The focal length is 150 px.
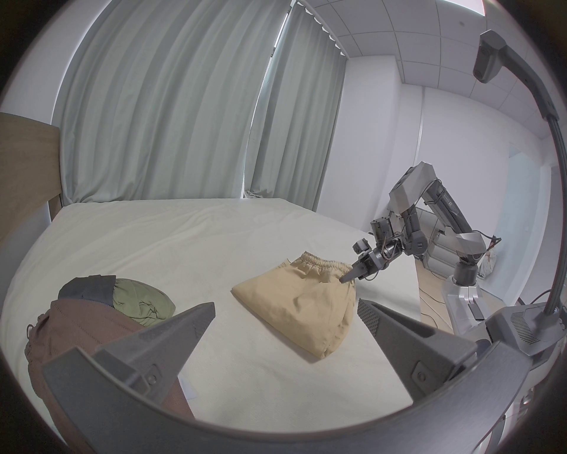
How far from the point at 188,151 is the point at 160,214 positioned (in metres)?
0.569

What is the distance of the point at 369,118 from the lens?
1694mm

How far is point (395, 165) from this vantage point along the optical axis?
2086 mm

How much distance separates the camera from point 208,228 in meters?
0.641

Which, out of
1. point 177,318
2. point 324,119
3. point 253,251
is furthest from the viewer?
point 324,119

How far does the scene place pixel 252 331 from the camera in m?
0.263

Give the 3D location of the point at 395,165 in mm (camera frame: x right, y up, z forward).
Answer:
(1861, 1030, 2082)

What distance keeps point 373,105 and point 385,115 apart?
22.4cm

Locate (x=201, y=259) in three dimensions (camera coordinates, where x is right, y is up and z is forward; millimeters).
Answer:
(-253, -98, 433)

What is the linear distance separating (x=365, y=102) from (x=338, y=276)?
253.6 centimetres

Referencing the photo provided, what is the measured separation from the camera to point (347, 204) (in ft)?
6.929

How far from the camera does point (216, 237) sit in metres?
0.579

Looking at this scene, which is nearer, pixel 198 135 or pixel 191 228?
pixel 191 228

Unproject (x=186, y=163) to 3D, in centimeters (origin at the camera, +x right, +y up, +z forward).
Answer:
(-71.5, 47.4, 96.8)

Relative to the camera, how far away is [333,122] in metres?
1.929

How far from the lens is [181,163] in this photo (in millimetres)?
939

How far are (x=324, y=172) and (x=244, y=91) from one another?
1.549 meters

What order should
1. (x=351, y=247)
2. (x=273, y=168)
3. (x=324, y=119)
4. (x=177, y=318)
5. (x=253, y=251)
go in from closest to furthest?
1. (x=177, y=318)
2. (x=253, y=251)
3. (x=351, y=247)
4. (x=273, y=168)
5. (x=324, y=119)

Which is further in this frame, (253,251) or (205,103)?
(205,103)

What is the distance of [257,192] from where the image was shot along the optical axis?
5.115 ft

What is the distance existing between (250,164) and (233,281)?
124.5 cm

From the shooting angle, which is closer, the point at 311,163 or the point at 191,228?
the point at 191,228

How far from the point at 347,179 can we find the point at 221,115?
1779mm
